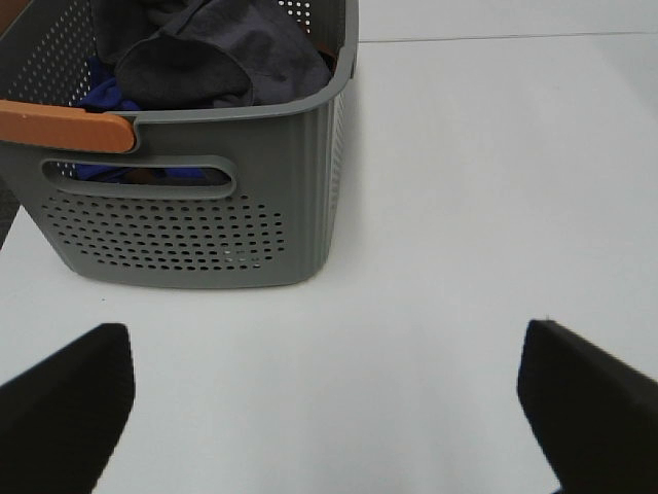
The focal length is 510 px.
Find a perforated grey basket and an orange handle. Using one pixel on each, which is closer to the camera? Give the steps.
Perforated grey basket: pixel (205, 227), depth ≈ 36.3 cm
Orange handle: pixel (62, 128), depth ≈ 28.2 cm
Compare the depths: 28.2 < 36.3
Closer to the camera: orange handle
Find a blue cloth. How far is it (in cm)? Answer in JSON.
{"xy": [108, 94], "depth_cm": 50.4}
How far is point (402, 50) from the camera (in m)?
0.694
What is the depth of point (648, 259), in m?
0.457
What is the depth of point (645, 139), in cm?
57.0
